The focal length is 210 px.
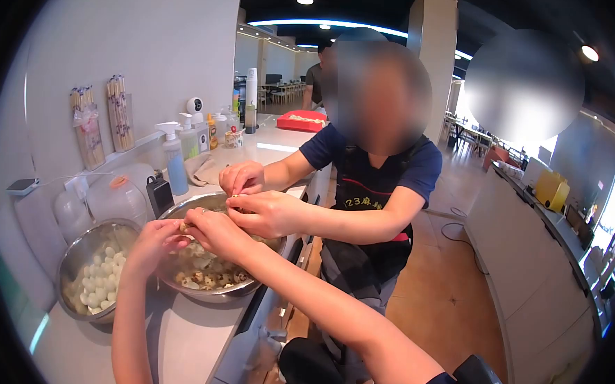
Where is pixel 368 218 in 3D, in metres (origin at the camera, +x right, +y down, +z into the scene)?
(0.124, 0.054, 0.422)

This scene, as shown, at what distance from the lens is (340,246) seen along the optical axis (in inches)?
27.00

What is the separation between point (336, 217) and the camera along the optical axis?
393 mm

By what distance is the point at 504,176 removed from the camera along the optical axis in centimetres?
117.3

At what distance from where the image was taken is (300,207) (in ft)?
1.17

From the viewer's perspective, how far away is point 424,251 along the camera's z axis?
1.64 meters

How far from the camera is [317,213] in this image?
0.37 meters

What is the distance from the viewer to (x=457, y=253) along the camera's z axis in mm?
1525

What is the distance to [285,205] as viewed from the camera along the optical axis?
1.106ft

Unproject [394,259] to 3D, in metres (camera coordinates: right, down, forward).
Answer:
(0.309, 0.239, 0.684)

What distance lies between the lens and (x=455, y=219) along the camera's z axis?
1.98 m

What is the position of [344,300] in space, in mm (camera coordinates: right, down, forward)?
(46, 136, 240)

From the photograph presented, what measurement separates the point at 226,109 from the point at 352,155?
2.550 ft

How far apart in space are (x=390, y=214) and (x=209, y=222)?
368 millimetres

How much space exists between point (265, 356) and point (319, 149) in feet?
2.29
